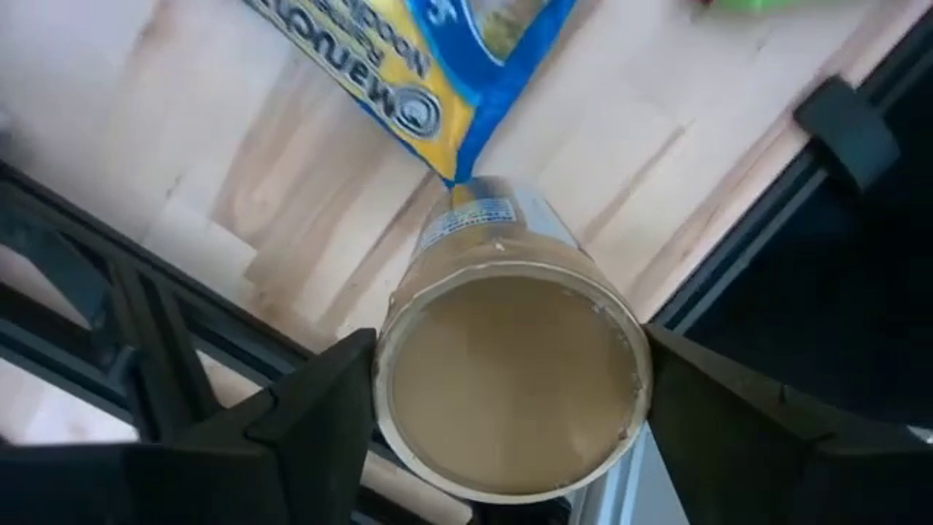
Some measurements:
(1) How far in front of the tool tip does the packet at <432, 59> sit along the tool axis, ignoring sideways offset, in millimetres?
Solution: 90
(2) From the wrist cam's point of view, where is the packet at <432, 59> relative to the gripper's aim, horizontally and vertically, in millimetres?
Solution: left: 24 and up: 68
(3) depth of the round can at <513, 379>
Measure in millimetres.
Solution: 103
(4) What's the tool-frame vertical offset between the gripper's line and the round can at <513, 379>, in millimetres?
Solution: down: 3
